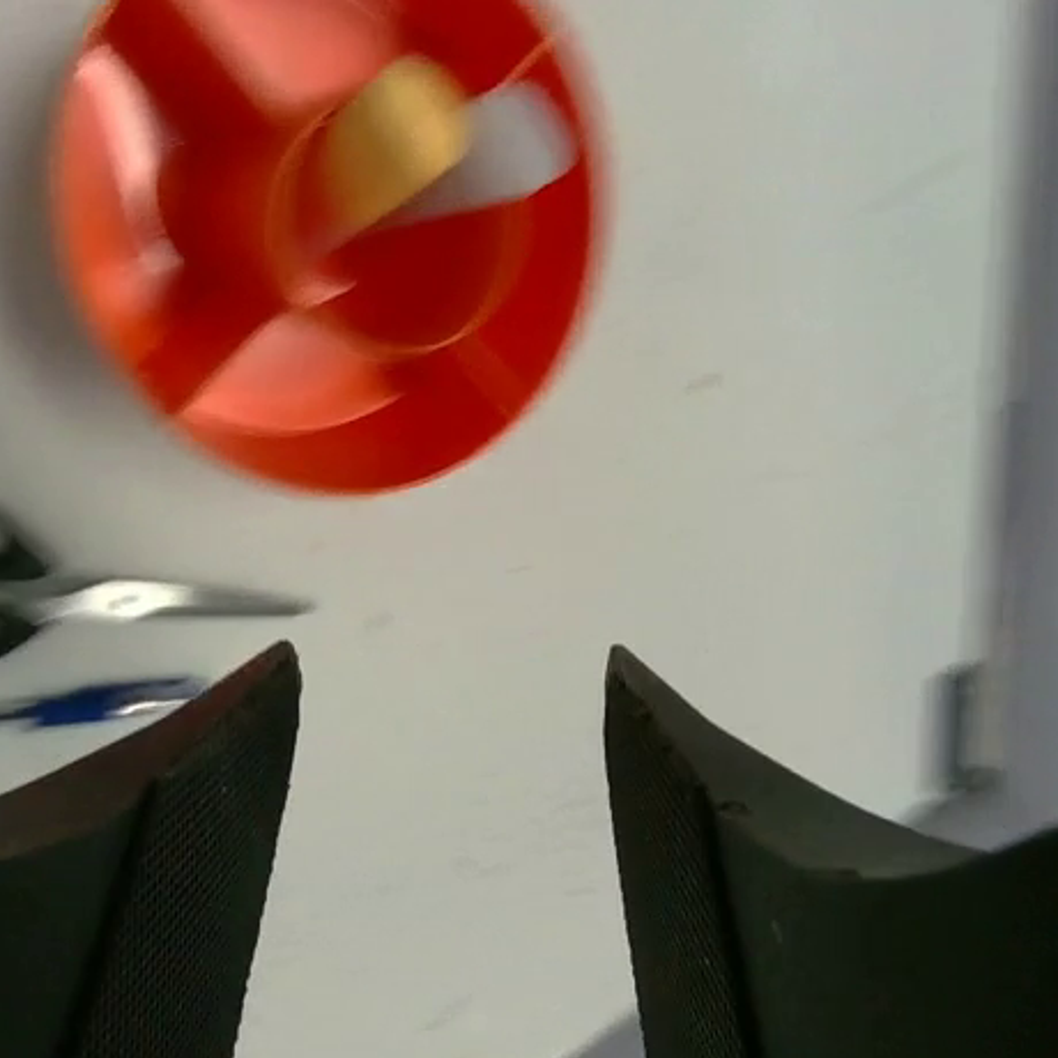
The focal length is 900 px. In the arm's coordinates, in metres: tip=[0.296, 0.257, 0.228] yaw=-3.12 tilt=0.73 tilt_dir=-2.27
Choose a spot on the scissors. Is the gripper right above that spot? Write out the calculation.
Scissors: pixel (5, 587)
Where the gripper would land: (169, 428)
Gap right in the image ≈ -0.061 m
Gap up in the image ≈ -0.049 m
Image right, in the arm's axes = (cos(yaw), sin(yaw)) = (cos(-3.12), sin(-3.12)) = (-1.000, -0.022)
Image up, in the arm's axes = (-sin(yaw), cos(yaw)) = (0.022, -1.000)
Move = gap right × image right + gap up × image up = -0.061 × (-1.000, -0.022) + (-0.049) × (0.022, -1.000) = (0.060, 0.050) m
New position = tip + move = (0.296, 0.257) + (0.060, 0.050) = (0.356, 0.307) m
Distance to move = √(0.060² + 0.050²) = 0.078 m
Lined up (within 0.02 m)? 0.078 ≥ 0.02, so no
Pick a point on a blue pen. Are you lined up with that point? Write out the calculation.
Blue pen: pixel (111, 700)
Where the gripper would land: (169, 428)
Gap right in the image ≈ -0.033 m
Gap up in the image ≈ -0.100 m
Image right, in the arm's axes = (cos(yaw), sin(yaw)) = (cos(-3.12), sin(-3.12)) = (-1.000, -0.022)
Image up, in the arm's axes = (-sin(yaw), cos(yaw)) = (0.022, -1.000)
Move = gap right × image right + gap up × image up = -0.033 × (-1.000, -0.022) + (-0.100) × (0.022, -1.000) = (0.031, 0.101) m
New position = tip + move = (0.296, 0.257) + (0.031, 0.101) = (0.327, 0.358) m
Distance to move = √(0.031² + 0.101²) = 0.106 m
Lined up (within 0.02 m)? 0.106 ≥ 0.02, so no
